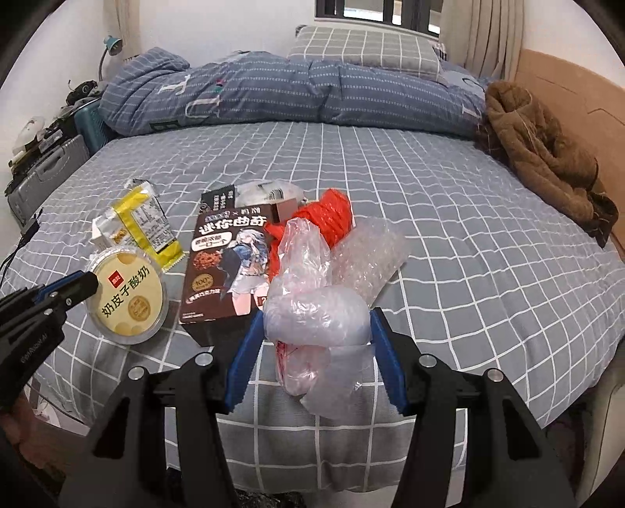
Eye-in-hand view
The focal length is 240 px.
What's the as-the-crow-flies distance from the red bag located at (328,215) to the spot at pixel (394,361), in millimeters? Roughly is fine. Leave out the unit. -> 194
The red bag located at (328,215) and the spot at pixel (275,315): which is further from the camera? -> red bag located at (328,215)
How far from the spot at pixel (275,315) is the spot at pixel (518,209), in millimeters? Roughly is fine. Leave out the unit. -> 553
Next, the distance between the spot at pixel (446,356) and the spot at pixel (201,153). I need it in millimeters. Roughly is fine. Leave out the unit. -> 642
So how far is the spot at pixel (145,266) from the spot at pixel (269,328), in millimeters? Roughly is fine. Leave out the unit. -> 144
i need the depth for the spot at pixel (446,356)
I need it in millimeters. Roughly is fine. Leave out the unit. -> 197
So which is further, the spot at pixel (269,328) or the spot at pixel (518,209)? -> spot at pixel (518,209)
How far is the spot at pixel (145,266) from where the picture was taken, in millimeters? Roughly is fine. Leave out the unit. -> 169
